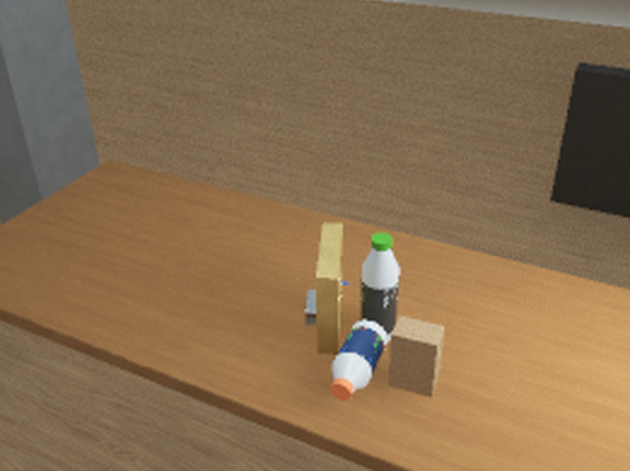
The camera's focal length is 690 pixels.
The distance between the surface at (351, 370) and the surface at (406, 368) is 8 cm.
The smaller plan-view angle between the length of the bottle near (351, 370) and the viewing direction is 23°.
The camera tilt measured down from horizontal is 33°.
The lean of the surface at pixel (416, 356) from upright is 0°.
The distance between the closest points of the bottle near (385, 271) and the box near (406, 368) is 5 cm.
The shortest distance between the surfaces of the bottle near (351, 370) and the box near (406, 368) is 2 cm.
